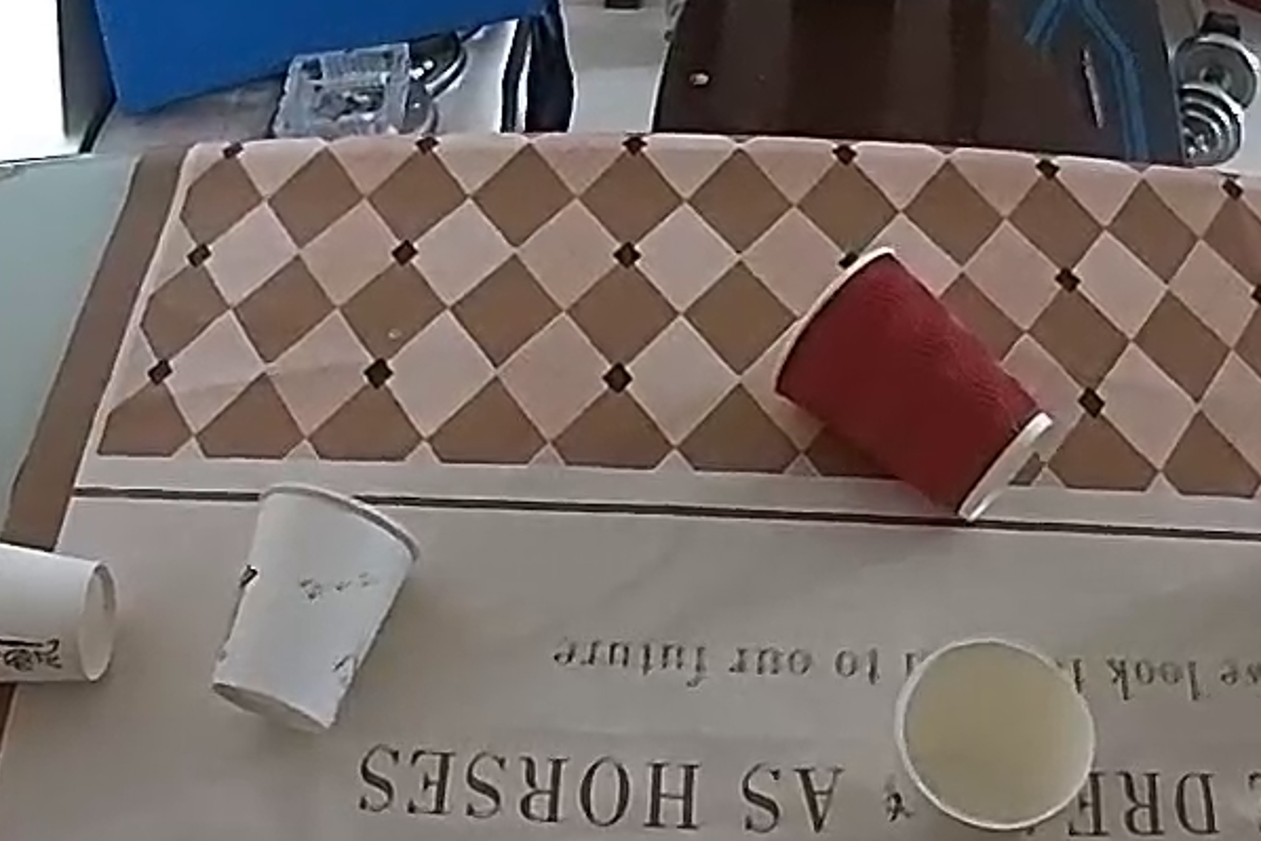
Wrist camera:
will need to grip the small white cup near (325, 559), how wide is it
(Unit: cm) 6.1 cm
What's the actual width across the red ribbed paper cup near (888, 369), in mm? 72 mm
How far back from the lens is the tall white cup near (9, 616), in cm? 52.5 cm
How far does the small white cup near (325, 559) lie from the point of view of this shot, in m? 0.527 m
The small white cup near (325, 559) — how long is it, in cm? 9.6 cm
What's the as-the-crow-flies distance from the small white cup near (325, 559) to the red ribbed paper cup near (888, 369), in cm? 25.7 cm
